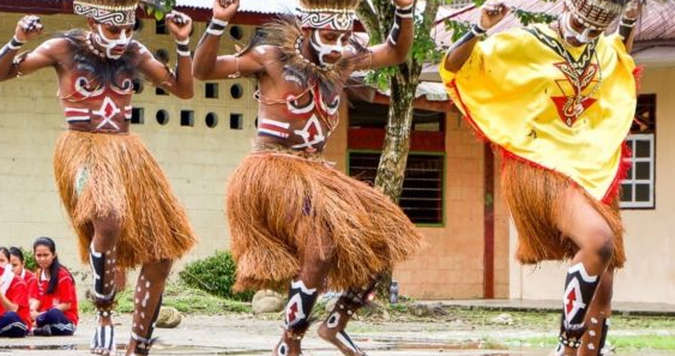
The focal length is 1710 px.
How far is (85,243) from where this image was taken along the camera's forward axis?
9.07m

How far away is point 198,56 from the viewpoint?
811cm

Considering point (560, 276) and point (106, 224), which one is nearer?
point (106, 224)

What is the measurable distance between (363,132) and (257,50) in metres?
13.8

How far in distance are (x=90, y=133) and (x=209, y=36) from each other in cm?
127

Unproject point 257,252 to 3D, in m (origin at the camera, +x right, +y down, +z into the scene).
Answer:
(-0.38, 0.35, 8.14)

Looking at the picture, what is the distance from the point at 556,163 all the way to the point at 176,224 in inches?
85.5

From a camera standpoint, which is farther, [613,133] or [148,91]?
[148,91]

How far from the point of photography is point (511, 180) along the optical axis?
26.0 ft

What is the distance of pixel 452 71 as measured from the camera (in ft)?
26.3

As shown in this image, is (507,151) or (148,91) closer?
(507,151)

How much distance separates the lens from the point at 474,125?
813 centimetres

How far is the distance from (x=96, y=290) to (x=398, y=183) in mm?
8018

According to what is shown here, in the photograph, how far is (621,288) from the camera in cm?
2003

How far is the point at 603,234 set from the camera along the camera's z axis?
24.6 ft

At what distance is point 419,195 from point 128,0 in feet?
45.1

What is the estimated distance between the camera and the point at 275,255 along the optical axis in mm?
8141

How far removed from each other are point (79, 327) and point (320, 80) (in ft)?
26.2

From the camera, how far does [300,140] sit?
827cm

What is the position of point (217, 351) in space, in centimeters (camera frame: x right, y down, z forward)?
(-86, 125, 1228)

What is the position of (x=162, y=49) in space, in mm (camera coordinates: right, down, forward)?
(-2070, -1518, 20265)
